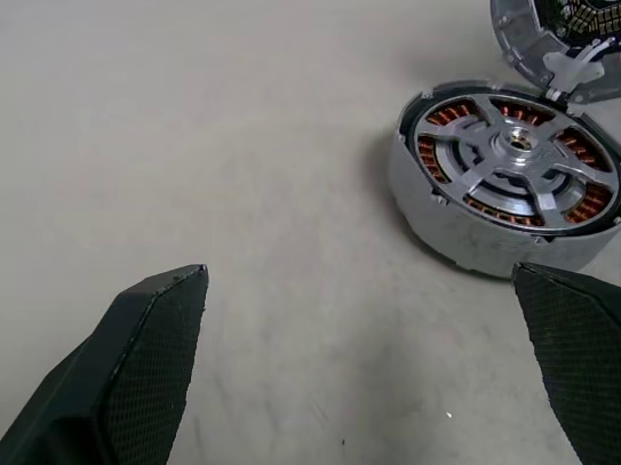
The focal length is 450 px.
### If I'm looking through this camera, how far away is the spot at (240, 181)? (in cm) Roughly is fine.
approx. 19 centimetres

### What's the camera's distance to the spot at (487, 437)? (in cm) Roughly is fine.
approx. 13 centimetres

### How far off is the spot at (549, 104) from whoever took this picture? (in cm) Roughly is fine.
approx. 19 centimetres

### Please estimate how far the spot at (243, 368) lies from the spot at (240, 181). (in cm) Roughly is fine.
approx. 8 centimetres

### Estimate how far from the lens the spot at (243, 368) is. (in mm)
approx. 139 millimetres

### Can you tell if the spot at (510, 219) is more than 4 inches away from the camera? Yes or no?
yes

